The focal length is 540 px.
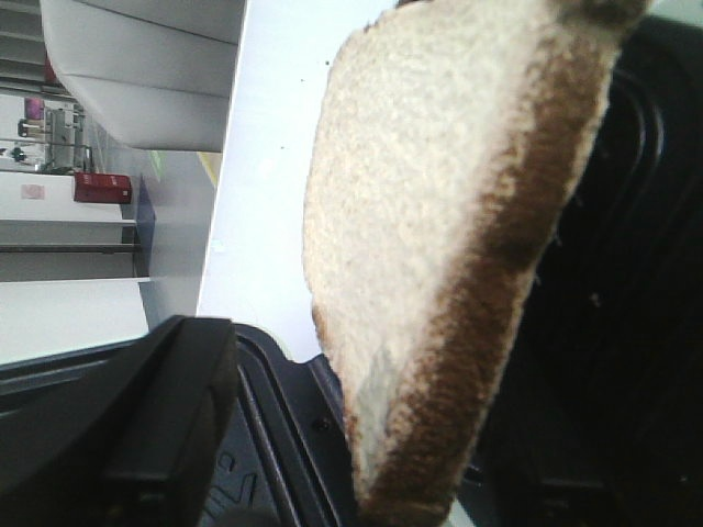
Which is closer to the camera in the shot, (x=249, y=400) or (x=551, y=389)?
(x=551, y=389)

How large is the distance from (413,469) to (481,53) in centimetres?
6.2

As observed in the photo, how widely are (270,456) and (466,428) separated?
137mm

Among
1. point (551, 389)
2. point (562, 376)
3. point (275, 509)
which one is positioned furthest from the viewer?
point (275, 509)

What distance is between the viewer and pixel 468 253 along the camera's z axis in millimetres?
74

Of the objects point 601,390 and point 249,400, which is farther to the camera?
point 249,400

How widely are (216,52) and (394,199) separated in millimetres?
1209

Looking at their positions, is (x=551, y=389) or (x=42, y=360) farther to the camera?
(x=42, y=360)

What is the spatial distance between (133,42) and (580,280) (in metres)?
1.206

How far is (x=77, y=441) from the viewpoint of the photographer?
0.226 ft

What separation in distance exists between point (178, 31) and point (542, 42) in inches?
48.56

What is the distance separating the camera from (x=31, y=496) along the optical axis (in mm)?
61

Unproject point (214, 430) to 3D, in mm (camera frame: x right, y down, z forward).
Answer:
(-25, 34, 97)

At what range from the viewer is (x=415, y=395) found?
0.261 ft

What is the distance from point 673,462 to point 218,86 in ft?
4.040

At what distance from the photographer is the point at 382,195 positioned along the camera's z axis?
0.106m

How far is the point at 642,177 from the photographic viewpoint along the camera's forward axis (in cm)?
11.8

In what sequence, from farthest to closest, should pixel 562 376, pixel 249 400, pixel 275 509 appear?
pixel 249 400 > pixel 275 509 > pixel 562 376

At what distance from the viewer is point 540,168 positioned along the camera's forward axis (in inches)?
2.70

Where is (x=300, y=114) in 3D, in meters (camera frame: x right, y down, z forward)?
(-0.039, -0.093, 0.403)

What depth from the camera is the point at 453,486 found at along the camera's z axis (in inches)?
3.22

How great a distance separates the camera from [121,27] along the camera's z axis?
3.689ft

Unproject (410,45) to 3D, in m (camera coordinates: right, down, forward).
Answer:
(0.011, -0.038, 0.105)
